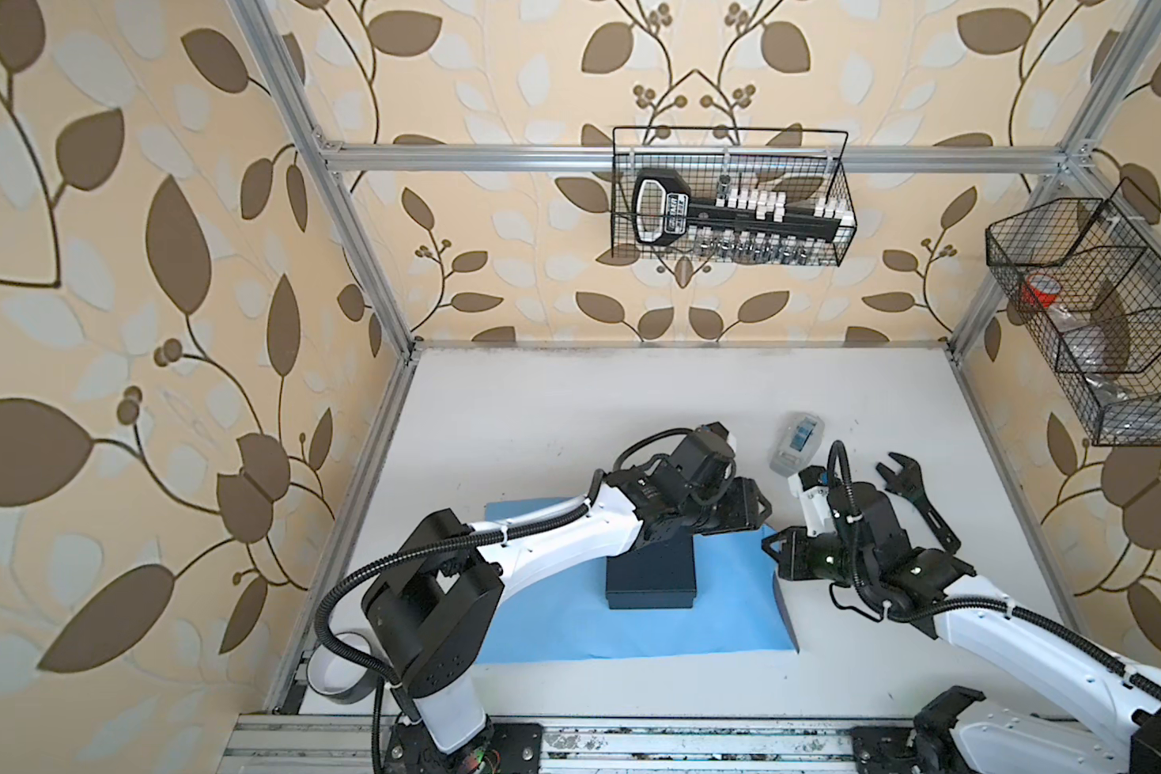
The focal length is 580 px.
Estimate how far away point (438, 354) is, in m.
1.23
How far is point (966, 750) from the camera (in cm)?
62.4
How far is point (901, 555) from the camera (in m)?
0.65
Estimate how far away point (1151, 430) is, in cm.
67.1
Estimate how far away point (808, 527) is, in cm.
75.1
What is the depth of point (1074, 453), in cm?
94.1
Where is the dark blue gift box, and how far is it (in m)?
(663, 575), 0.842 m
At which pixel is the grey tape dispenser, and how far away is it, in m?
(799, 434), 1.021 m
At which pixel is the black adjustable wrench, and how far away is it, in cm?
(908, 481), 100.4 cm
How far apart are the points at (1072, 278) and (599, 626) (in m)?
0.89
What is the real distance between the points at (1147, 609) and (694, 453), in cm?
69.4
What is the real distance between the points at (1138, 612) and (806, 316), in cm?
71.0
